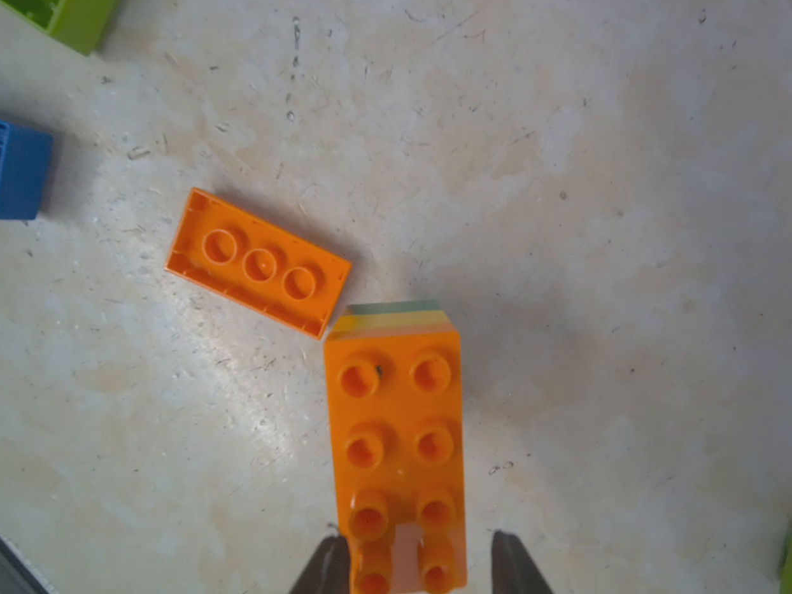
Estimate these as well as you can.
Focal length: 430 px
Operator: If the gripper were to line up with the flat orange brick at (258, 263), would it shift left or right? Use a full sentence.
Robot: With the gripper as reference, the flat orange brick at (258, 263) sits to the left.
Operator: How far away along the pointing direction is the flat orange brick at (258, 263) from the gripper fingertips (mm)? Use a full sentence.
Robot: Along where the gripper points, the separation between its tips and the flat orange brick at (258, 263) is 99 millimeters.
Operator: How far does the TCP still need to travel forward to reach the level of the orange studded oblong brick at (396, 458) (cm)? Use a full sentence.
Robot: The axial distance from the jaws to the orange studded oblong brick at (396, 458) is 1.9 centimeters.
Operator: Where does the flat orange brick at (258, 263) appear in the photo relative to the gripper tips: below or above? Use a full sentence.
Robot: The flat orange brick at (258, 263) appears above the gripper tips in the photo.
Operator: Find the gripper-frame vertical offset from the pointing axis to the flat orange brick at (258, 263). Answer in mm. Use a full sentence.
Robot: The TCP, moving up or down in the gripper's own frame to center on the flat orange brick at (258, 263), needs to go 23 millimeters up.
